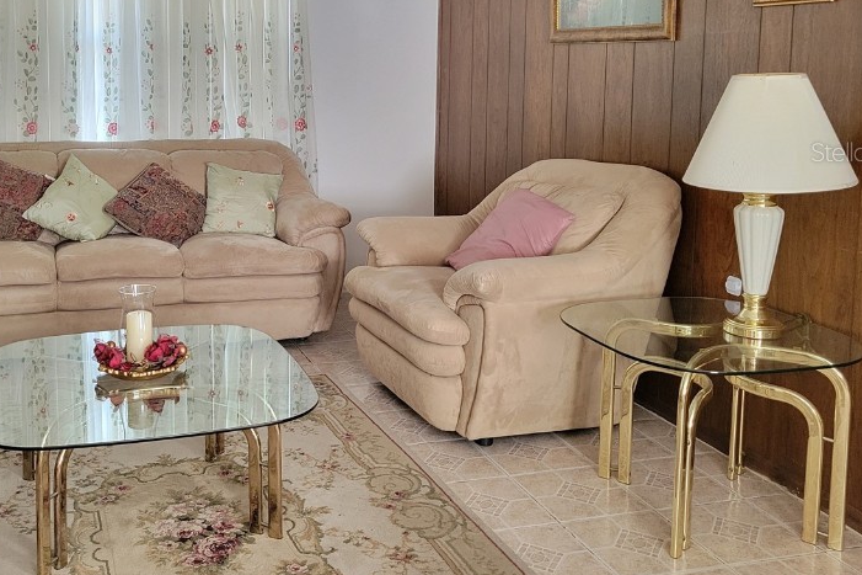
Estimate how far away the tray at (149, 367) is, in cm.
277.6
